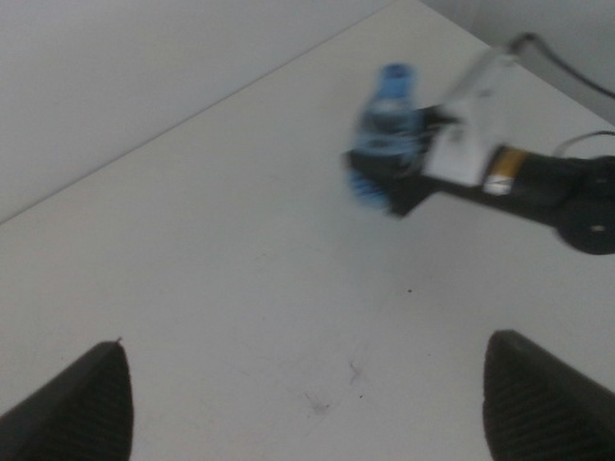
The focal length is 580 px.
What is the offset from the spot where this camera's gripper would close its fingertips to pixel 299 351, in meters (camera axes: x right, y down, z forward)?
(-0.008, 0.087, 0.445)

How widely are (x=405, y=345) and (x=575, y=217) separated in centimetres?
20.3

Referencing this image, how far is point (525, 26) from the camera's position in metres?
0.92

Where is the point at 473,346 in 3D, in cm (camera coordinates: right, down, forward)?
(16.0, 11.2, 57.0)

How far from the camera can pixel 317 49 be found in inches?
32.57

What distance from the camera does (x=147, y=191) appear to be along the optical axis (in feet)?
2.23

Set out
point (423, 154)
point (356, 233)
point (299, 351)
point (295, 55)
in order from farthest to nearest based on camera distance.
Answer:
point (295, 55)
point (356, 233)
point (299, 351)
point (423, 154)

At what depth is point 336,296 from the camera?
603 millimetres

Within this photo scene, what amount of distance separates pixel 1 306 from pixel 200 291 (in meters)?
0.20

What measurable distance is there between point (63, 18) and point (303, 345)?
14.92 inches

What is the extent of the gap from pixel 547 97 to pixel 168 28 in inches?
18.91

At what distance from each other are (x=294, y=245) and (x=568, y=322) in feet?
0.95

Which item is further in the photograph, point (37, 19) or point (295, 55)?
point (295, 55)

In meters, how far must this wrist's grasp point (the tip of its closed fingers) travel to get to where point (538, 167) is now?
0.40

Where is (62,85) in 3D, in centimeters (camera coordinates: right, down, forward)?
(-24.5, -14.5, 57.4)

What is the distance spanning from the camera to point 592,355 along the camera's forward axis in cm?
57.1

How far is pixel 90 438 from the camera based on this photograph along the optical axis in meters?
0.10

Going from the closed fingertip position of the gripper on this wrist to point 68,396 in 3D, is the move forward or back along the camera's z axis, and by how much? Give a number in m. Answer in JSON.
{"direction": "back", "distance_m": 0.028}

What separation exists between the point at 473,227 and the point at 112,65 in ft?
1.40

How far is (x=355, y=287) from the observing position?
0.61 metres

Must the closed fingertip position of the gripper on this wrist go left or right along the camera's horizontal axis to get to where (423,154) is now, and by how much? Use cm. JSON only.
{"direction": "right", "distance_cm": 9.8}

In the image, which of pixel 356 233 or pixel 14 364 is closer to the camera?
pixel 14 364

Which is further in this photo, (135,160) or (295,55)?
(295,55)

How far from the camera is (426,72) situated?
0.80m

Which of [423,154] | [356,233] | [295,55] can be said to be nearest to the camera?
[423,154]

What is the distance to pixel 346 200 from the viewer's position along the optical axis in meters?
0.68

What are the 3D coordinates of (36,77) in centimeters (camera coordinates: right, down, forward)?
(-25.8, -14.6, 54.6)
